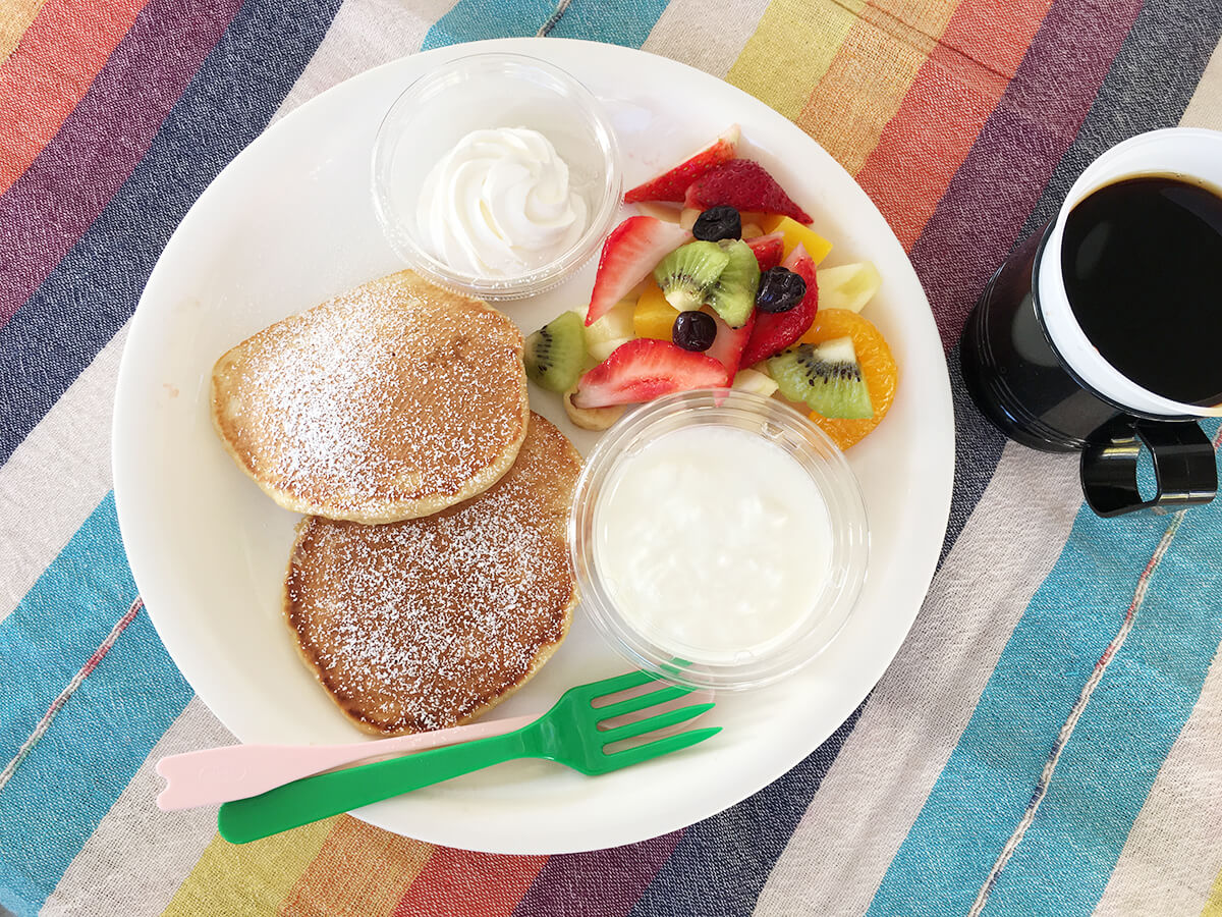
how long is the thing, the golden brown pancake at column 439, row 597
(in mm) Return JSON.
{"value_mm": 103}
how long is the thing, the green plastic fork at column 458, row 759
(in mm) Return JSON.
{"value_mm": 147}
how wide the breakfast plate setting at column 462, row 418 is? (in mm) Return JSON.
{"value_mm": 253}
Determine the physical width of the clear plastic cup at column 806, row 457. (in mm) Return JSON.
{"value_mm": 89}
